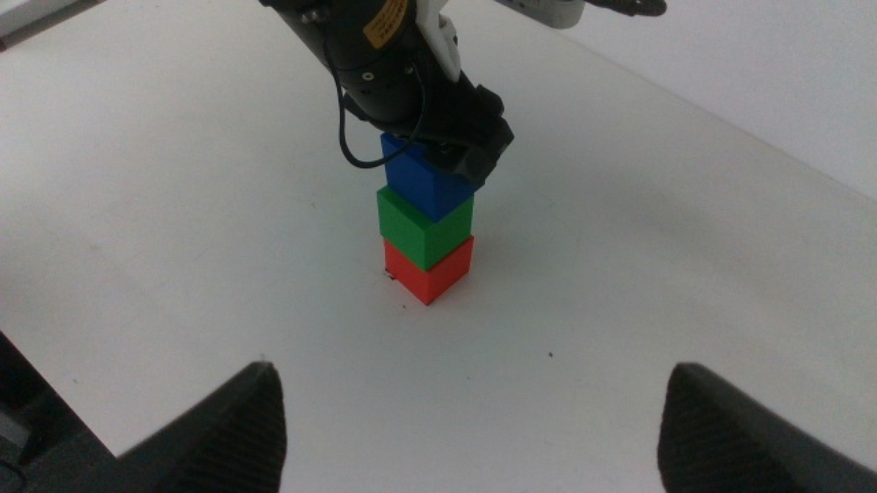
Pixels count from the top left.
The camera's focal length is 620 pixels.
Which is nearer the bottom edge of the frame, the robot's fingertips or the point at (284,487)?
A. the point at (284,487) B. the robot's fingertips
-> A
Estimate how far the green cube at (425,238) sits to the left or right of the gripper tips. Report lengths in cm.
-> Left 1.7cm.
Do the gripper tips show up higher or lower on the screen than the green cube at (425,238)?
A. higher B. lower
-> B
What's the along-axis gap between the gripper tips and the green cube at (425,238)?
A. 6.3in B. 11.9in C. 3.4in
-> B
